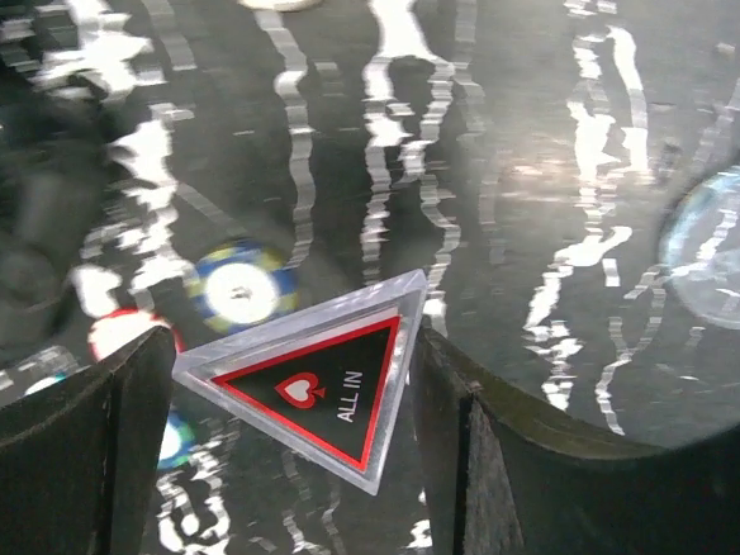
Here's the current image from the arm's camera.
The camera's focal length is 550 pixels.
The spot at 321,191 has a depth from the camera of 19 cm.
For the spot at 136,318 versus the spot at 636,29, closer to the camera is the spot at 636,29.
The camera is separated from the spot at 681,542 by 5 cm.
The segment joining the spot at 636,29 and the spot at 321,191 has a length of 11 cm.
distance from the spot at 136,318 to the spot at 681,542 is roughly 22 cm
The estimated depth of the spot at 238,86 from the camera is 18 cm.
